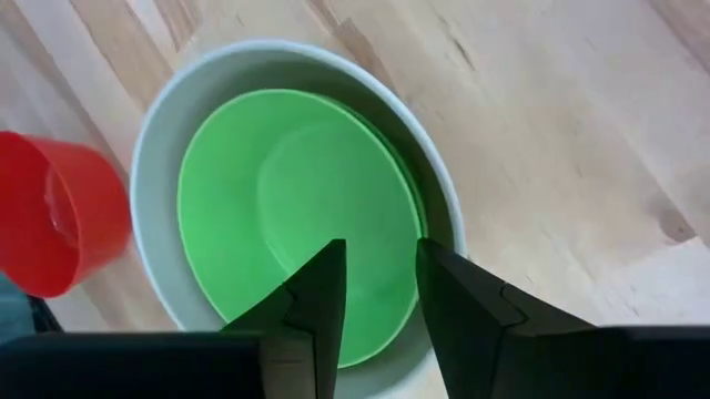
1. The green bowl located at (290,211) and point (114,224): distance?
It comes to 0.153 m.
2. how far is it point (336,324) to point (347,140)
About 0.102 m.
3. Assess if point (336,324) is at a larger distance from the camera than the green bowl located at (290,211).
no
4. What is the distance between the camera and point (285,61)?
I'd say 0.141 m.
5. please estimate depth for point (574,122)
About 0.158 m from the camera.
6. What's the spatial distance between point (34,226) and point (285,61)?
It comes to 0.289 m.
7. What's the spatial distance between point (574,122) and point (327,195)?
It's about 0.117 m.
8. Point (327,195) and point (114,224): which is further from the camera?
Probably point (114,224).
